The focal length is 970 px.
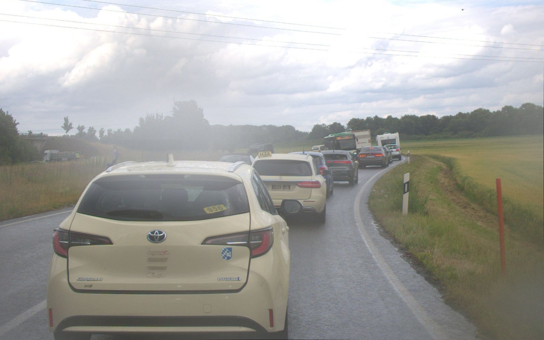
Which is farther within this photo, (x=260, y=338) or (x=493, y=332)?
(x=493, y=332)

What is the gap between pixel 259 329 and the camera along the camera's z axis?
6.35 meters

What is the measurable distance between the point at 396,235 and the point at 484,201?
70.5 ft

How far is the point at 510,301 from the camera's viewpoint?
29.9ft

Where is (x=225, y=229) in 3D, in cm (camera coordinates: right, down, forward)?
(-30, 42, 642)

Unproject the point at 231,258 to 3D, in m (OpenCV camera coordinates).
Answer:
(-0.25, 0.59, 6.33)

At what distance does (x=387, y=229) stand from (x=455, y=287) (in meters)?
8.53

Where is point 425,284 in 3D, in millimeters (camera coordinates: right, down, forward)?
(1843, 1388, 11506)

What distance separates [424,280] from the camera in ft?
39.2

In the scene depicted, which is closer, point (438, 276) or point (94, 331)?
point (94, 331)

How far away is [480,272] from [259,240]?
5735mm

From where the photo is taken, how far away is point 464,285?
34.0ft

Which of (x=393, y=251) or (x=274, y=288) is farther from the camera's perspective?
(x=393, y=251)

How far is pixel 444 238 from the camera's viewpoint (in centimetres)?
1500

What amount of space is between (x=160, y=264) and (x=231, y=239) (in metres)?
0.50

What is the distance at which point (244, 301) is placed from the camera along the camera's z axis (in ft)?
20.4

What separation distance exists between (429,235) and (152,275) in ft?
31.5

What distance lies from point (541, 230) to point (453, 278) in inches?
586

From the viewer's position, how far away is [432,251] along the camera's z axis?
14354 millimetres

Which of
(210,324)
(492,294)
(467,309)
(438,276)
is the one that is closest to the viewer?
(210,324)

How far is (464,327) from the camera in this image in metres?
8.53

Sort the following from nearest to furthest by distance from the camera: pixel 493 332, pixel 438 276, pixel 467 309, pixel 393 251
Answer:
1. pixel 493 332
2. pixel 467 309
3. pixel 438 276
4. pixel 393 251

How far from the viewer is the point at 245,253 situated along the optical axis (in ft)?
21.3
